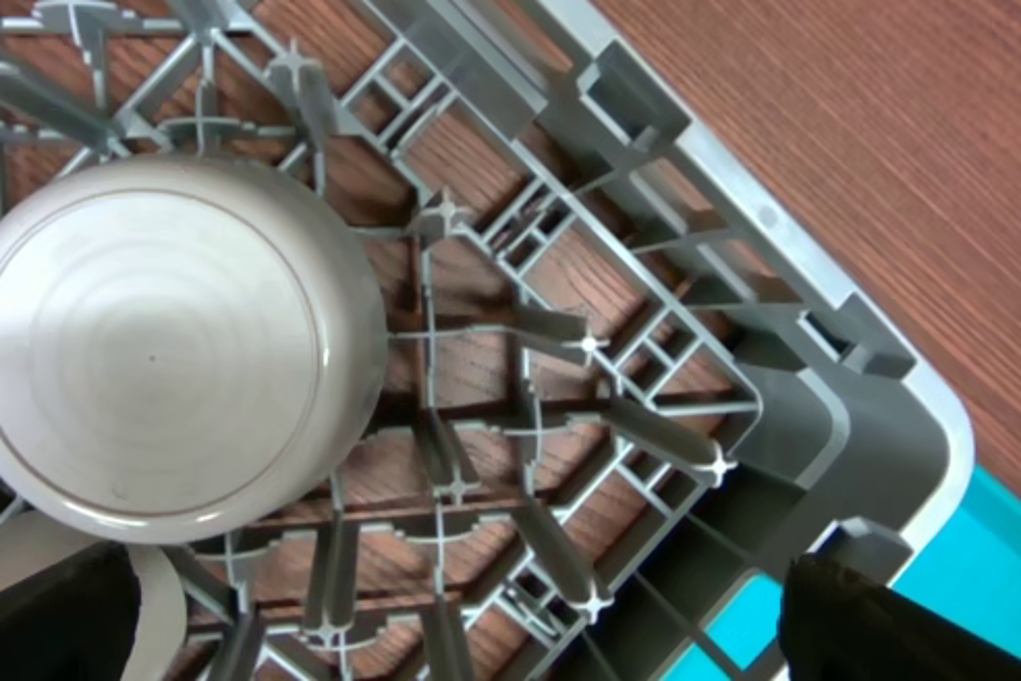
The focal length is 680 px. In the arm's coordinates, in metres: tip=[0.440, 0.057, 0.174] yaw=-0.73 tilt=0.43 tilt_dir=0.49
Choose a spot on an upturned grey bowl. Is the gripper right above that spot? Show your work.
Upturned grey bowl: pixel (160, 341)
Going straight down, the gripper lands at: (391, 406)
Gap right in the picture ~ -0.061 m
Gap up in the picture ~ 0.029 m
Picture right, in the arm's axes = (cos(yaw), sin(yaw)) = (cos(-0.73), sin(-0.73)) = (0.745, -0.667)
Picture up, in the arm's axes = (-sin(yaw), cos(yaw)) = (0.667, 0.745)
Move = gap right * picture right + gap up * picture up = -0.061 * (0.745, -0.667) + 0.029 * (0.667, 0.745) = (-0.026, 0.062) m
New position = tip + move = (0.440, 0.057) + (-0.026, 0.062) = (0.414, 0.119) m
Length of the move = sqrt((-0.026)**2 + 0.062**2) = 0.067 m
Lined up (within 0.02 m)? 0.067 >= 0.02, so no
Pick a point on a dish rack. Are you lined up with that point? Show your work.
Dish rack: pixel (690, 445)
Going straight down, the gripper lands at: (391, 406)
Gap right in the picture ~ 0.084 m
Gap up in the picture ~ -0.003 m
Picture right, in the arm's axes = (cos(yaw), sin(yaw)) = (cos(-0.73), sin(-0.73)) = (0.745, -0.667)
Picture up, in the arm's axes = (-sin(yaw), cos(yaw)) = (0.667, 0.745)
Move = gap right * picture right + gap up * picture up = 0.084 * (0.745, -0.667) + (-0.003) * (0.667, 0.745) = (0.061, -0.058) m
New position = tip + move = (0.440, 0.057) + (0.061, -0.058) = (0.501, -0.001) m
Length of the move = sqrt(0.061**2 + (-0.058)**2) = 0.084 m
Lined up (within 0.02 m)? 0.084 >= 0.02, so no
